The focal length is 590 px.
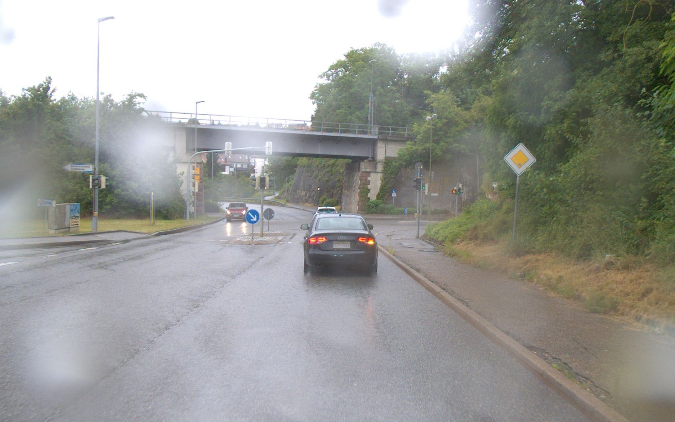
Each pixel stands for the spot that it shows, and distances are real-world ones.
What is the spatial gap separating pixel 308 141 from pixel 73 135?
918 inches

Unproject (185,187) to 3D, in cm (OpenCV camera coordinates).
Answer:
(-1542, -230, 5997)

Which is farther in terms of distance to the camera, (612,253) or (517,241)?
(517,241)

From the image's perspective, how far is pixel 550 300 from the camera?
32.8 ft

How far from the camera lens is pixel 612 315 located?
8619mm

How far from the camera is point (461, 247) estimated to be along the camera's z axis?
1988 cm

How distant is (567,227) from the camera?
12766 millimetres

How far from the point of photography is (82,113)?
169 feet

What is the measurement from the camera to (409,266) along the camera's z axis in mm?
15205

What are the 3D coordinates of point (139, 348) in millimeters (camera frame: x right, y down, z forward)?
(-2165, 1427, 6475)

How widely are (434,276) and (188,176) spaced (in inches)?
1527

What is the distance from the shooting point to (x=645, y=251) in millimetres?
9909

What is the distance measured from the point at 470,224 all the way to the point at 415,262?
8.09 m

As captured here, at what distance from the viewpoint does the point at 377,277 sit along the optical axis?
13.3 metres

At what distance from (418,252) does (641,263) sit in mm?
10495

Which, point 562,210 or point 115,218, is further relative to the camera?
point 115,218

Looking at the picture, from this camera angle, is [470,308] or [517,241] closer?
[470,308]

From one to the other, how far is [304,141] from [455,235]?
43.0 meters

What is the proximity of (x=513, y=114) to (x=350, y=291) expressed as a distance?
482 inches

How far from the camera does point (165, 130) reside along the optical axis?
59200 mm

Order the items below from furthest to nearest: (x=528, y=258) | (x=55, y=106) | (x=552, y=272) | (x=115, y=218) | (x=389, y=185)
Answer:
(x=389, y=185) → (x=55, y=106) → (x=115, y=218) → (x=528, y=258) → (x=552, y=272)

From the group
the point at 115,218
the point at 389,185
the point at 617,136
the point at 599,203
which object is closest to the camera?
the point at 617,136

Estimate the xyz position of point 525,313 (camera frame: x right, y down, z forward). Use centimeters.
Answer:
(269, 140, 836)
